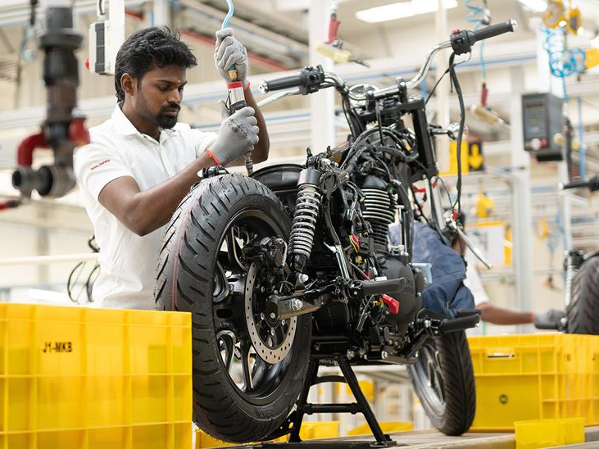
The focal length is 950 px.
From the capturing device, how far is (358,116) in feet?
11.5

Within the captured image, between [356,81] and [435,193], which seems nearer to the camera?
[435,193]

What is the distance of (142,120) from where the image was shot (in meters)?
3.08

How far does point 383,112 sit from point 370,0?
6979mm

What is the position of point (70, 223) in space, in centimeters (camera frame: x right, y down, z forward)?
(-324, -2, 1344)

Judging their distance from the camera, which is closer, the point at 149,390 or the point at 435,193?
the point at 149,390

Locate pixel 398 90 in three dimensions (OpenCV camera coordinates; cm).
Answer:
(37, -49, 349)

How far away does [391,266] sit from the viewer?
3064 mm

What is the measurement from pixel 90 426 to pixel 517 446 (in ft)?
6.38

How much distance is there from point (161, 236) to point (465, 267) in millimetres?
1302

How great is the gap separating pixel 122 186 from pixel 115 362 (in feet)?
2.77

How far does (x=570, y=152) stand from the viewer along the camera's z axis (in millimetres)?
7955

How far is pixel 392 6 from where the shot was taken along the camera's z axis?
34.7 feet

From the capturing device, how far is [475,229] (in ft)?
29.0

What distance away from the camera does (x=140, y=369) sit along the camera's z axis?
83.7 inches

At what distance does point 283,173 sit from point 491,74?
34.8ft

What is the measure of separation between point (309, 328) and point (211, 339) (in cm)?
51

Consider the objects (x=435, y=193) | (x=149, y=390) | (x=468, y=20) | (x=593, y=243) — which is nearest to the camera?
(x=149, y=390)

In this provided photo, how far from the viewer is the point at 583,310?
5.01 meters

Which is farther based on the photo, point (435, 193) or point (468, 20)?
point (468, 20)

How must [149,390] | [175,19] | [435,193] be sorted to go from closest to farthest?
1. [149,390]
2. [435,193]
3. [175,19]

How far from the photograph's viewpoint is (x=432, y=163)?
140 inches

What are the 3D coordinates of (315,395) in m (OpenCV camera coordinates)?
(0.11, 1.15, 6.40)
